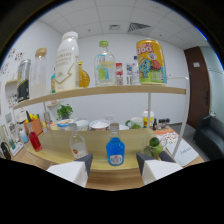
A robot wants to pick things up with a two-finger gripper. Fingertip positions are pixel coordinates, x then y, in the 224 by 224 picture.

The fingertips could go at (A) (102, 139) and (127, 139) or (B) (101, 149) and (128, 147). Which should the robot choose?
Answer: A

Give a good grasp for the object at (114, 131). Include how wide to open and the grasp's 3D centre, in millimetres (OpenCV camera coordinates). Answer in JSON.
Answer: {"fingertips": [[103, 139], [126, 138]], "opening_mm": 46, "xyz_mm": [6, 53, 167]}

